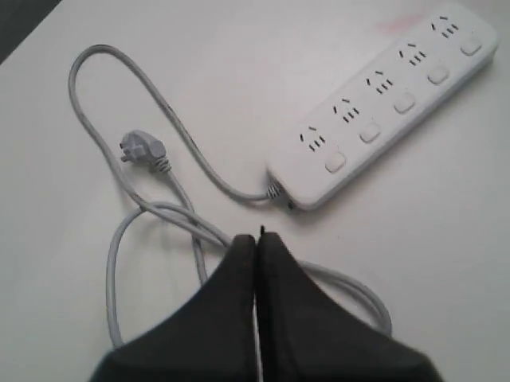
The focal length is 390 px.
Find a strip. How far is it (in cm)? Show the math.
Position in the image: (382, 103)
Opposite edges: (282, 187), (481, 18)
Size in pixels = √((481 - 282)² + (187 - 18)²) = 261 px
Actual size ≈ 24.7 cm
Depth = focal length · actual size / size in pixels = 390 · 24.7 / 261 = 36.9 cm
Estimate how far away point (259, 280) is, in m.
0.104
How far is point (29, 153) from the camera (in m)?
0.467
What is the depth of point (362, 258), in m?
0.357
